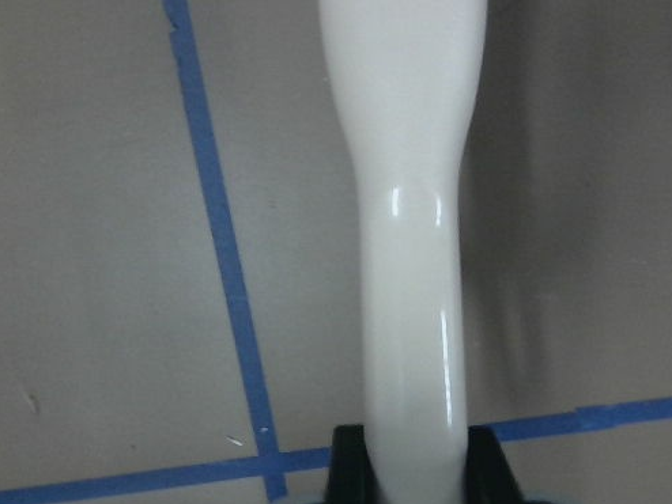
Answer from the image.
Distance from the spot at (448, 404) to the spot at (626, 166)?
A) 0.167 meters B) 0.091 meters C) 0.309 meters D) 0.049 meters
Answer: A
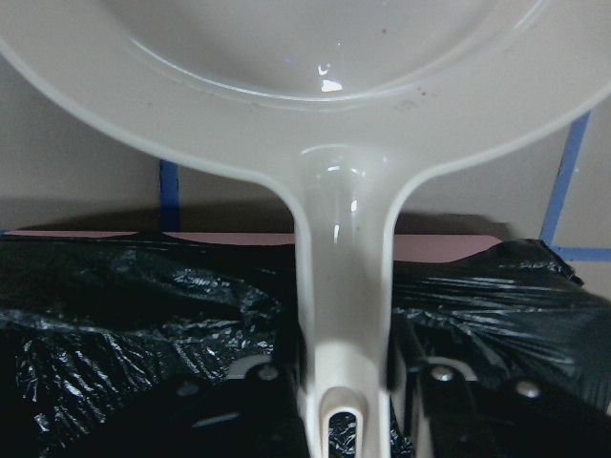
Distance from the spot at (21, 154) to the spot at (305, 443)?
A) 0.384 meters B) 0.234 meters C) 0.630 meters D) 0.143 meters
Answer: B
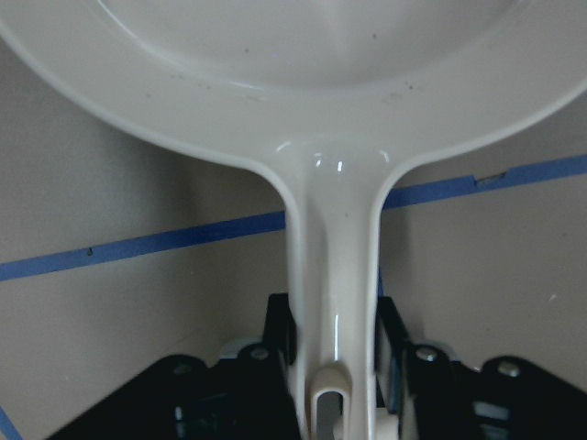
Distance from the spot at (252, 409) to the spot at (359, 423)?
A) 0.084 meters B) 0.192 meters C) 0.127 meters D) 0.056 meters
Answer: A
